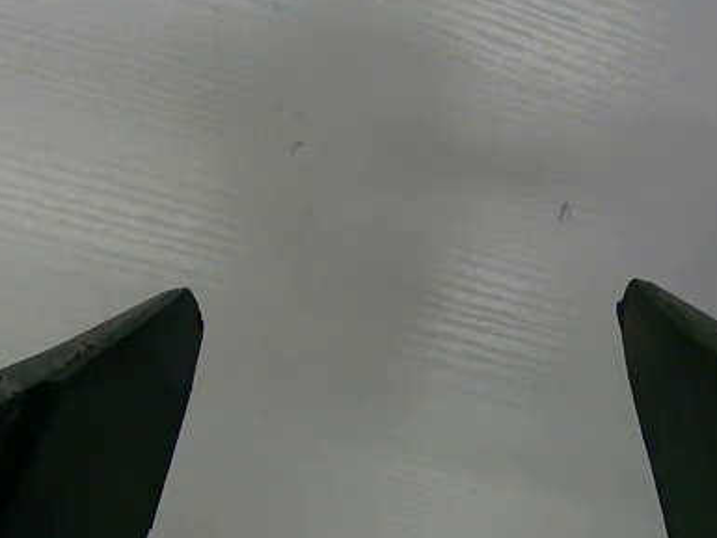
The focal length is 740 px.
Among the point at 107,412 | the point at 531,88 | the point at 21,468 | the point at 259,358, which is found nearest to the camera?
the point at 21,468

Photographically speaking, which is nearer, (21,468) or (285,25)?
(21,468)

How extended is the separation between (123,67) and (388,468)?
16.5 cm

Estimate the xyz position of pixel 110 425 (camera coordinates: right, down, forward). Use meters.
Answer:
(-0.036, 0.023, 0.115)

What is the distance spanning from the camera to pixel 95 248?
0.258m

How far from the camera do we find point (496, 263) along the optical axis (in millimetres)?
247

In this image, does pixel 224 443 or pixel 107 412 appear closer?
pixel 107 412

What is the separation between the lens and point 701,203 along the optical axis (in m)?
0.235

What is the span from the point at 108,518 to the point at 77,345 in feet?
0.085

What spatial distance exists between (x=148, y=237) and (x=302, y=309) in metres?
0.057

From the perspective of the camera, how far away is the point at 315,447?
0.273 metres

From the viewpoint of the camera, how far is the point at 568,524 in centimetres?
27.3

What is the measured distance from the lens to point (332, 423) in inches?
10.60

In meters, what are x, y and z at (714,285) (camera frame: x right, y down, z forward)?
(0.122, 0.006, 0.242)

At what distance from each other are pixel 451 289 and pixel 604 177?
0.208ft

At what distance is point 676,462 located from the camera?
11.8 centimetres

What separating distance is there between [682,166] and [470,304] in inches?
3.33

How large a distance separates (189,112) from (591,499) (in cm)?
19.7

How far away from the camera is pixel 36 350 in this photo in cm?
27.1

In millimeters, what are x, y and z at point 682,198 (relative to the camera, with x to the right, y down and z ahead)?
(108, -23, 235)

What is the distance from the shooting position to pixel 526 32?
22.5 cm

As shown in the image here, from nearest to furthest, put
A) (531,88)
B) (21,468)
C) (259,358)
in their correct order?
(21,468)
(531,88)
(259,358)

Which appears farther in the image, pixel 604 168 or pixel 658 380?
pixel 604 168
